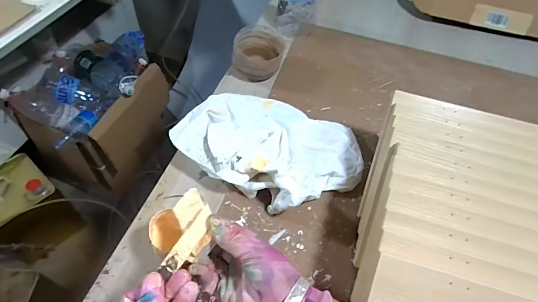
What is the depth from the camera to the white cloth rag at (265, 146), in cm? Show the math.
Opposite edges: (179, 121), (354, 187)
Physical span across the view ≈ 30.4 cm
Span in pixels = √((354 - 179)² + (187 - 121)²) = 187 px
Focal length ≈ 330 px
Depth = focal length · physical span / span in pixels = 330 · 30.4 / 187 = 53.6 cm
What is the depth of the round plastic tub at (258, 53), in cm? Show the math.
Opposite edges: (258, 25), (258, 82)
Physical span across the view ≈ 11.7 cm
Span in pixels = 82 - 25 = 57 px
Depth = focal length · physical span / span in pixels = 330 · 11.7 / 57 = 67.7 cm
